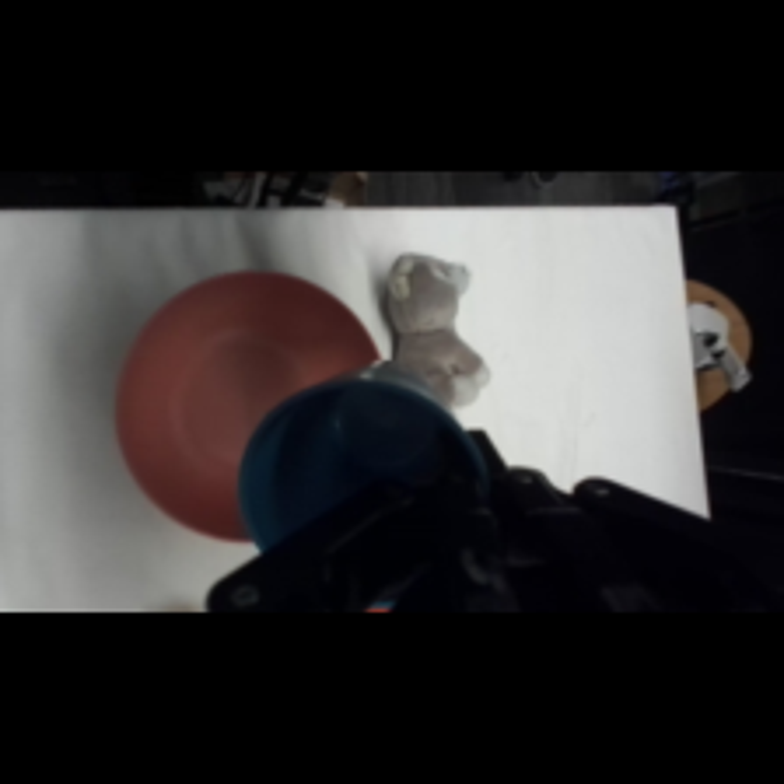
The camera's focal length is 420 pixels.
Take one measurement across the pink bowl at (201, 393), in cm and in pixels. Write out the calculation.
True span ≈ 16.6 cm
Edge pixels: (150, 498), (303, 280)
Span in pixels = √((303 - 150)² + (498 - 280)²) = 266 px
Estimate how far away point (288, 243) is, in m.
0.341
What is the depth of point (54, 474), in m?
0.271
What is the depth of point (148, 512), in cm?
29.5
